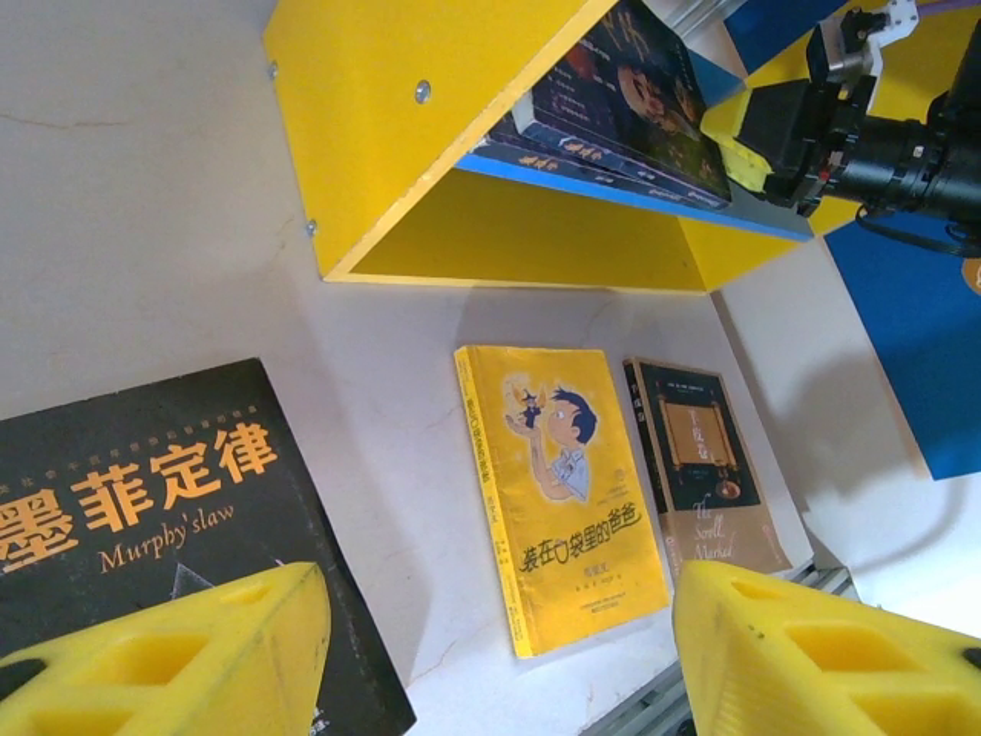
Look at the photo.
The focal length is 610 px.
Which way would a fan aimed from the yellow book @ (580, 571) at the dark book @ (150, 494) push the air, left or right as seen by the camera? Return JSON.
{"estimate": "left"}

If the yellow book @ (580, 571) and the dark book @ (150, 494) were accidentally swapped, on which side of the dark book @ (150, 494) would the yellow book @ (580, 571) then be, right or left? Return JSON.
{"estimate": "left"}

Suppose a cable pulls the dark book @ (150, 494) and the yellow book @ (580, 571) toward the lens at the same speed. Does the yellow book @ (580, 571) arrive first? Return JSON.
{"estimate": "no"}

